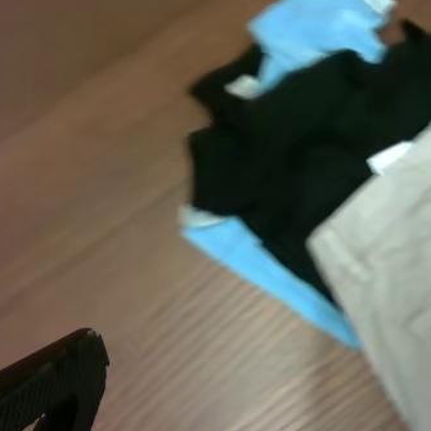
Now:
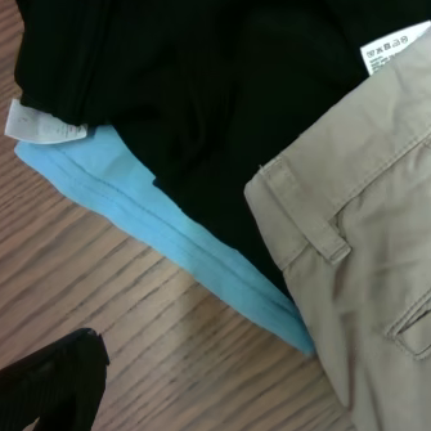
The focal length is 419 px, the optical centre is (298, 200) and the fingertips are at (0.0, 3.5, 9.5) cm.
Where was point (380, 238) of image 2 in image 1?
[389, 267]
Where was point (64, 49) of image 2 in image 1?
[215, 176]
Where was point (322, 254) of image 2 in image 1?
[355, 276]
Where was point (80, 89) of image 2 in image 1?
[222, 195]
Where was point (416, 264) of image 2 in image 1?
[413, 281]
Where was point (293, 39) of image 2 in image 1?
[328, 159]
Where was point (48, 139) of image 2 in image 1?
[203, 223]
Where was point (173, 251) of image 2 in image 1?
[270, 286]
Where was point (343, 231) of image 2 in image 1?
[367, 264]
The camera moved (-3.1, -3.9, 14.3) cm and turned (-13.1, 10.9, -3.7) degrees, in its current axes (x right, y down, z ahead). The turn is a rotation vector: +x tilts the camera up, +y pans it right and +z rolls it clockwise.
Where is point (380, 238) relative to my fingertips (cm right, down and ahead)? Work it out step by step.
In image 1: (389, 267)
Lens distortion: small
Corrected for the turn = (389, 267) rotated by (13.1, -10.9, 3.7) degrees = (306, 173)
Disparity in x = 306 - 380 = -74 px
Pixels from centre = 306 - 298 = 8 px
Depth = (focal length · move right - pixels from centre · move ahead) / disparity = (419 · (-3.1) - 8 · 14.3) / (-74) = (-1298.9 - 114.4) / (-74) = -1413.3 / (-74) = 19.1 cm
Right of the camera = (x - centre x) · depth / focal length = (380 - 298) · 19.1 / 419 = 3.7 cm
Down from the camera = (y - centre y) · depth / focal length = (238 - 200) · 19.1 / 419 = 1.7 cm
Offset = (right, down, depth) - fingertips = (3.7, 1.7, 19.1) - (0.0, 3.5, 9.5) = (3.7, -1.8, 9.6) cm
Between the fingers? no
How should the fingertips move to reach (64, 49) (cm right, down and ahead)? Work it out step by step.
In image 1: (215, 176)
Lens distortion: small
Corrected for the turn = (215, 176) rotated by (13.1, -10.9, 3.7) degrees = (127, 63)
Disparity in x = 127 - 64 = 63 px
Pixels from centre = 127 - 298 = -171 px
Depth = (focal length · move right - pixels from centre · move ahead) / disparity = (419 · (-3.1) - (-171) · 14.3) / 63 = (-1298.9 - (-2445.3)) / 63 = 1146.4 / 63 = 18.2 cm
Right of the camera = (x - centre x) · depth / focal length = (64 - 298) · 18.2 / 419 = -10.2 cm
Down from the camera = (y - centre y) · depth / focal length = (49 - 200) · 18.2 / 419 = -6.6 cm
Offset = (right, down, depth) - fingertips = (-10.2, -6.6, 18.2) - (0.0, 3.5, 9.5) = (-10.2, -10.1, 8.7) cm
Between the fingers? no
